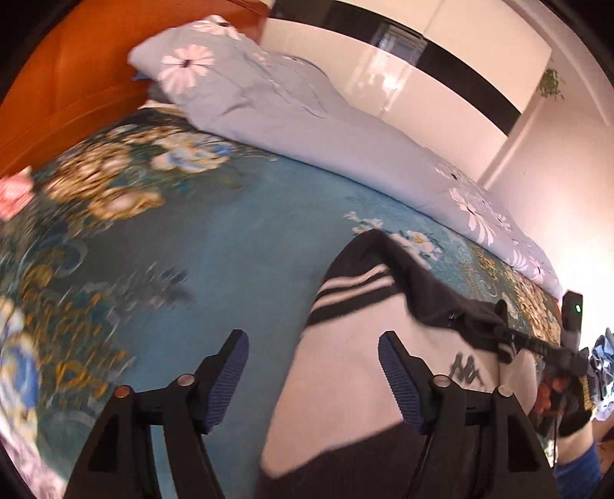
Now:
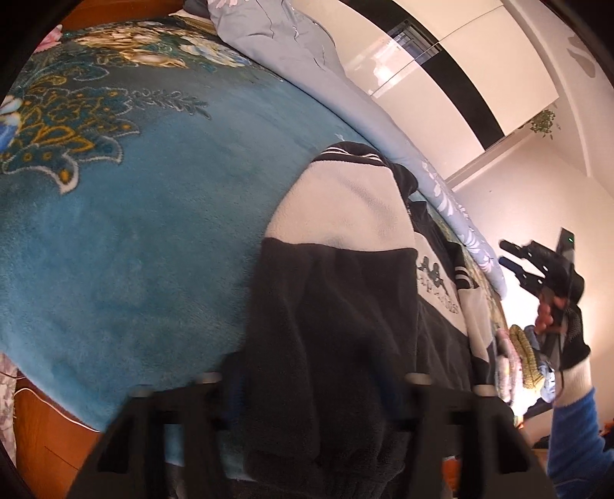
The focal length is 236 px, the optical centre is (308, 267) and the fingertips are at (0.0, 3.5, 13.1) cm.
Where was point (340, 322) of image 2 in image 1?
out of view
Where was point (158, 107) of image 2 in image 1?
[141, 306]
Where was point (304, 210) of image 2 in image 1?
[294, 420]
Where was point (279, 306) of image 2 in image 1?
out of view
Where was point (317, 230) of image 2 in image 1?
[309, 448]
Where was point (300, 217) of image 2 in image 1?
[290, 434]
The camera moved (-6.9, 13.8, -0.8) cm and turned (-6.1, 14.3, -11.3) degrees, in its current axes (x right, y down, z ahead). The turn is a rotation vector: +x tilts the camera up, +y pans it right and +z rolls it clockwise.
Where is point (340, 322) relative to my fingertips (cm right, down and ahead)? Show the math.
Same point in image 1: out of view, so can't triangulate
Depth ≈ 12.7 cm
Right of the camera = (x - centre x) · depth / focal length = (340 - 308) · 12.7 / 236 = 1.7 cm
Down from the camera = (y - centre y) · depth / focal length = (322 - 267) · 12.7 / 236 = 3.0 cm
From the fingertips = (right, down, depth) - fingertips = (1.7, 3.0, 12.7) - (0.0, 3.5, 13.1) = (1.7, -0.5, -0.4) cm
Would closing now pinch that exact spot? yes
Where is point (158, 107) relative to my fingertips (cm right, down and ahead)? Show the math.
Same point in image 1: (141, 306)
Lens distortion: too large to triangulate
Depth ≈ 15.1 cm
Right of the camera ≈ -14.4 cm
Down from the camera ≈ -15.4 cm
From the fingertips = (right, down, depth) - fingertips = (-14.4, -15.4, 15.1) - (0.0, 3.5, 13.1) = (-14.4, -18.9, 2.0) cm
Would closing now pinch that exact spot? no
